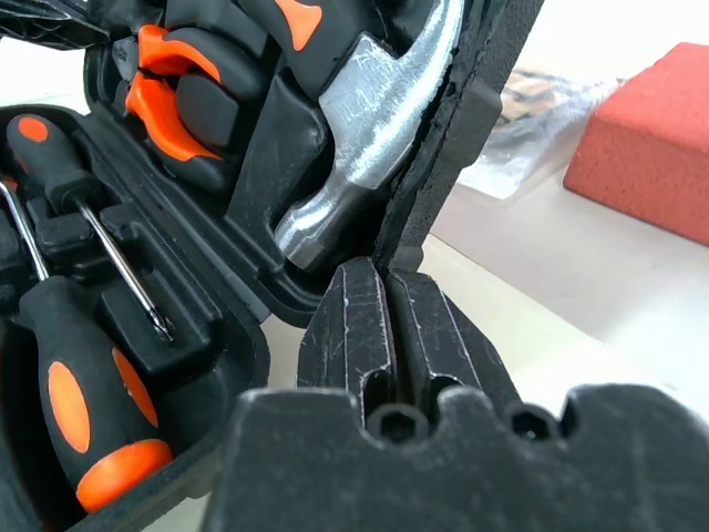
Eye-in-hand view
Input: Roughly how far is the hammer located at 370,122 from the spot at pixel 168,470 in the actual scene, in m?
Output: ~0.09m
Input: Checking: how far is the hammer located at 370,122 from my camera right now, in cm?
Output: ~10cm
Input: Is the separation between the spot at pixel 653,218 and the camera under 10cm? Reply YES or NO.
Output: NO
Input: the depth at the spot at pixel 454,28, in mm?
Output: ~86mm
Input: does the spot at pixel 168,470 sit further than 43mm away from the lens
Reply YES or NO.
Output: YES
